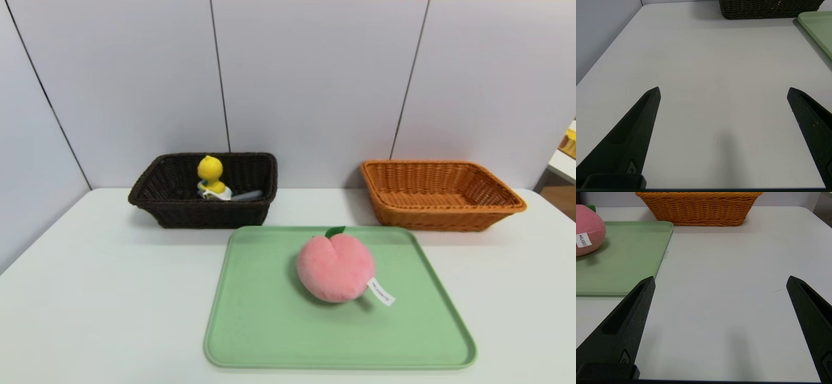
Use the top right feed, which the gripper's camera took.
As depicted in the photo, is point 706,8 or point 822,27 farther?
point 706,8

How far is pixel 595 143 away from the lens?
20.7 cm

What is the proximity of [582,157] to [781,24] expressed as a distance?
0.45 m

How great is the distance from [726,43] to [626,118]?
307 mm

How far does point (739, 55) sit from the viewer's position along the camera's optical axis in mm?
321

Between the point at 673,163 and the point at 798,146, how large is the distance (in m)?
0.14

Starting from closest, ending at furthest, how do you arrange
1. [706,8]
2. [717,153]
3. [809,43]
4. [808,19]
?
[717,153]
[809,43]
[808,19]
[706,8]

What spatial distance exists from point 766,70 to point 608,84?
10.32 inches

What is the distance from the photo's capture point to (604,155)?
0.223 ft

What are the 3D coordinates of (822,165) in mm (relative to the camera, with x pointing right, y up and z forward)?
(58, -34, 81)

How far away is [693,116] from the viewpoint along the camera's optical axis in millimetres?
225

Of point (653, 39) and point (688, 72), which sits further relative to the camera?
point (653, 39)

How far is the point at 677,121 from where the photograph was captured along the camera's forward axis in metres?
0.22

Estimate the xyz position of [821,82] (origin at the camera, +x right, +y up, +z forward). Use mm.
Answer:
(178, 21, 253)

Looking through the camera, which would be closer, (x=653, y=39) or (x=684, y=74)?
(x=684, y=74)

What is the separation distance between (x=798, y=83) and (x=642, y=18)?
0.44 metres

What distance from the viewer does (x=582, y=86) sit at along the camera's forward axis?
0.938 feet

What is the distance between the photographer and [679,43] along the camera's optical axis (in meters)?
0.37

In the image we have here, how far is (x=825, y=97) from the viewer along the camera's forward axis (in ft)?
0.76

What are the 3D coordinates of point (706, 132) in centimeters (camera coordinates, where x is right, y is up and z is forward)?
(0.3, -4.3, 20.7)

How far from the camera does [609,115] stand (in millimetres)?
238

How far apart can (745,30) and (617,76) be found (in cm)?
28.7

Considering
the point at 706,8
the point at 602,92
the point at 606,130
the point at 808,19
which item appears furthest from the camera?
the point at 706,8
